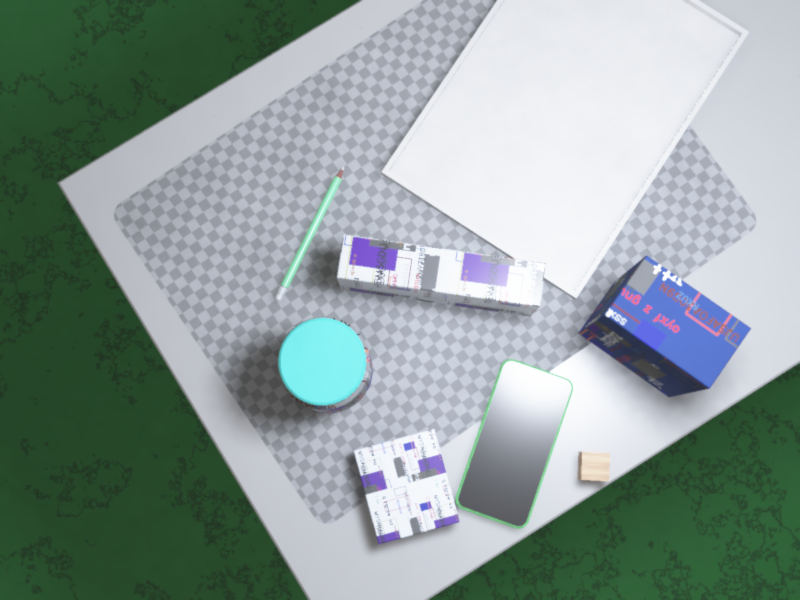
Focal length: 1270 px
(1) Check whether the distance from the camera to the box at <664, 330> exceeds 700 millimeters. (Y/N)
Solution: Y.
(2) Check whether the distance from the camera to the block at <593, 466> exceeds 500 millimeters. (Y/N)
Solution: Y.
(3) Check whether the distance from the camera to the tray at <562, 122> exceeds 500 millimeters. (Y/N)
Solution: Y.
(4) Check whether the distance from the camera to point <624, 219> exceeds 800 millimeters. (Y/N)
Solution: Y.
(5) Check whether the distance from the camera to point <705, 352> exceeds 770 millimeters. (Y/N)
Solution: Y.
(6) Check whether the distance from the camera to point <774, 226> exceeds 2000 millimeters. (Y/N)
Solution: N.
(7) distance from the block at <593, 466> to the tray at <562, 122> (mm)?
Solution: ~319 millimeters
